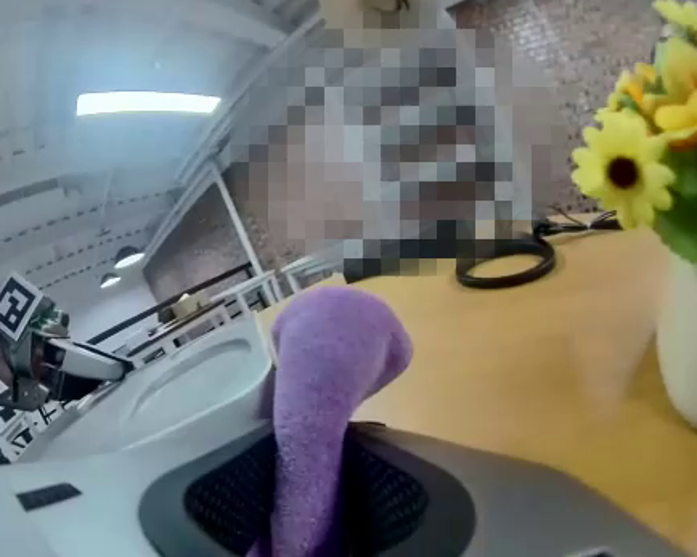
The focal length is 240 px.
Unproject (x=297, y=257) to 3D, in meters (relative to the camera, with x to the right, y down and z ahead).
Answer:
(-0.662, -0.283, 3.144)

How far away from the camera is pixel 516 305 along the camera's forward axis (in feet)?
0.77

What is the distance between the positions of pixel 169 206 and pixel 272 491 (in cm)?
537.1

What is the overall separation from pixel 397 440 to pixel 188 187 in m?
4.62

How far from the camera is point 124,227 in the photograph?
3.56 meters

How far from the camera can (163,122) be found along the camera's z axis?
2138 mm

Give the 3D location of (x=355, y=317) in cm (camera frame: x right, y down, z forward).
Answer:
(0.3, 1.6, 10.0)

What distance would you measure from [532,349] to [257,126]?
3272mm

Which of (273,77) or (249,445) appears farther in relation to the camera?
(273,77)

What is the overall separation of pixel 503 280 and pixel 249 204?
11.167 feet

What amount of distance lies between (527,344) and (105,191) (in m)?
4.66

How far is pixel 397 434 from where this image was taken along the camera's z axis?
82 mm

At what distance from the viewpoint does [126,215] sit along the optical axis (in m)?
3.34

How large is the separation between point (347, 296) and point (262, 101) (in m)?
3.26

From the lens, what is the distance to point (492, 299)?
26.9 centimetres

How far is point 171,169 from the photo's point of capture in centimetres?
305.3

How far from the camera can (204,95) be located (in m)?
1.61

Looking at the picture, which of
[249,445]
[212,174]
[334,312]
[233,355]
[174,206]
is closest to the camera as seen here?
[249,445]

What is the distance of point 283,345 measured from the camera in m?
0.10

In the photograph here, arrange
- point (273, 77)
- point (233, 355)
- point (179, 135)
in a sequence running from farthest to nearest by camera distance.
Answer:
1. point (179, 135)
2. point (273, 77)
3. point (233, 355)

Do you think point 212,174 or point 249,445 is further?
point 212,174

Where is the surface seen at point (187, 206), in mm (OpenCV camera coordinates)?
(-2909, -1397, 3777)

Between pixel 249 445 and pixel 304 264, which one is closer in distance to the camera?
pixel 249 445
